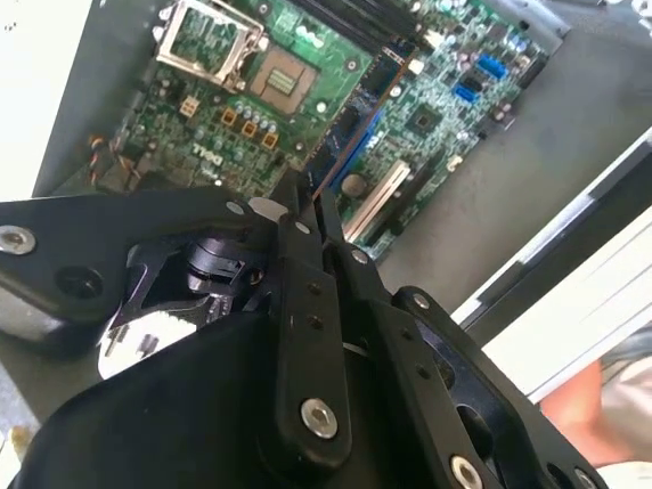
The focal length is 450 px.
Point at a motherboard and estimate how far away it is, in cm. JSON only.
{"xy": [339, 62], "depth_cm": 33.3}
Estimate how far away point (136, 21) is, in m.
0.262
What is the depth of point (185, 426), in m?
0.062
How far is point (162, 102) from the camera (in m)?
0.354
